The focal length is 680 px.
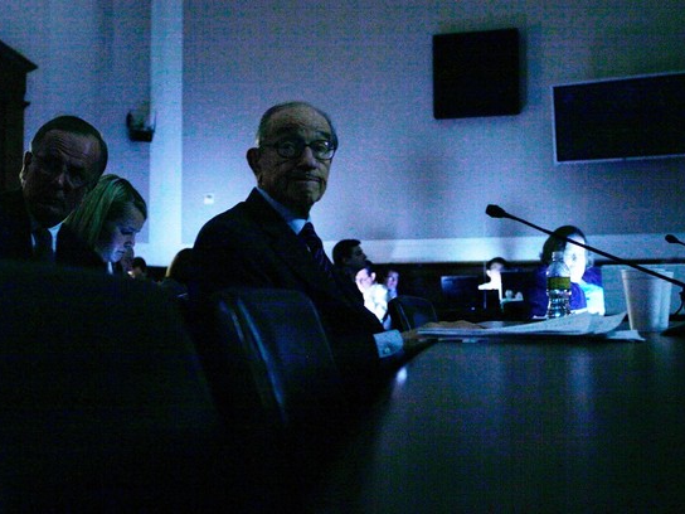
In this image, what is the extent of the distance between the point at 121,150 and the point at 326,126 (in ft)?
15.0

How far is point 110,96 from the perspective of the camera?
618 cm

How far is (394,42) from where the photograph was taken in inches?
232

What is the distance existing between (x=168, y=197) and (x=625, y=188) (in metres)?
3.89

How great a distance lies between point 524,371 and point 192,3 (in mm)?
6118

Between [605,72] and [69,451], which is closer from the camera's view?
[69,451]

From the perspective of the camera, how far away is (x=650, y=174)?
5.31 meters

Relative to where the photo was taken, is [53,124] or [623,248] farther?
[623,248]

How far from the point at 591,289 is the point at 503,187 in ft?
7.80

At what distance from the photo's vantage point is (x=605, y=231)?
5.34m

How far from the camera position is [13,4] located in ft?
17.5

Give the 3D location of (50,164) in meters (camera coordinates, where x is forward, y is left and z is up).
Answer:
(2.00, 0.86, 0.27)

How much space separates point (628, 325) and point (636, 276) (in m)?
0.35

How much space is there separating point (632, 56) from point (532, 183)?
1252 mm

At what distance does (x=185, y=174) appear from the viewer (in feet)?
20.3

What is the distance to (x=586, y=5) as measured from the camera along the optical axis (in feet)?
18.2

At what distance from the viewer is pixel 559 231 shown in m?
3.60

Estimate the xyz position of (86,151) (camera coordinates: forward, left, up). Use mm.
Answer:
(2058, 781, 320)

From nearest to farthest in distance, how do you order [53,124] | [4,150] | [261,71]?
[53,124], [4,150], [261,71]

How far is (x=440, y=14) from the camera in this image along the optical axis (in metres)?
5.85

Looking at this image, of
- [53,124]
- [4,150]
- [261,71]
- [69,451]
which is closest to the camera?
[69,451]

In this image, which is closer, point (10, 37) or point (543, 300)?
point (543, 300)

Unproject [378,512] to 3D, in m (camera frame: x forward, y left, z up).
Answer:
(0.37, -0.02, -0.14)
